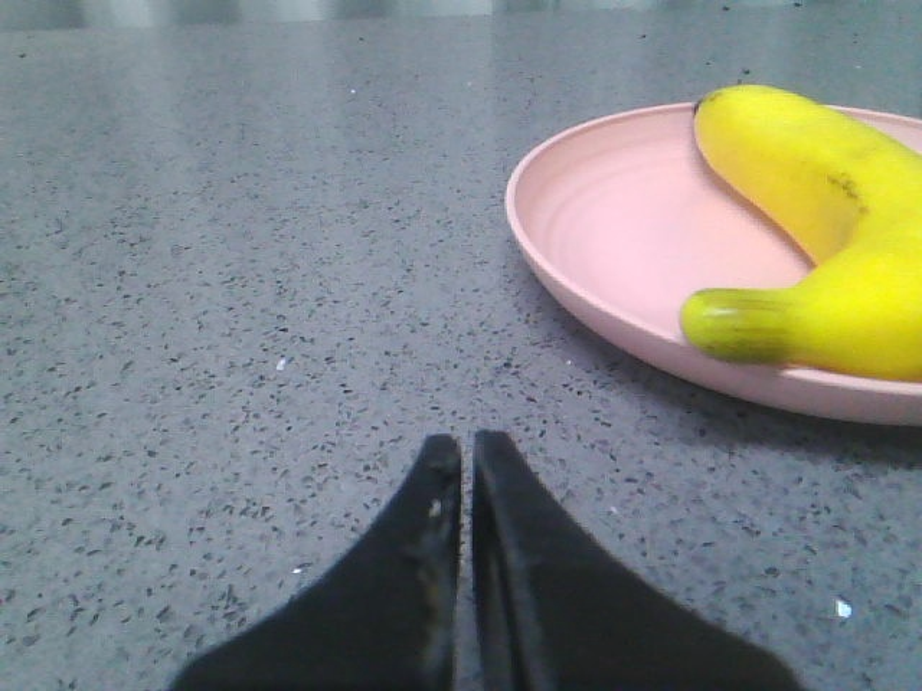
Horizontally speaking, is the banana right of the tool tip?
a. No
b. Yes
b
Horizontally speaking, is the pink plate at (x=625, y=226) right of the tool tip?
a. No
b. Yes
b
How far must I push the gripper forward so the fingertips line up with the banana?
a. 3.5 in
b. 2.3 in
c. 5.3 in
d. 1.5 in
c
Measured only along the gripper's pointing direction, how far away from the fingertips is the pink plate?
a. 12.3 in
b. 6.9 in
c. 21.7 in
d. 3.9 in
b
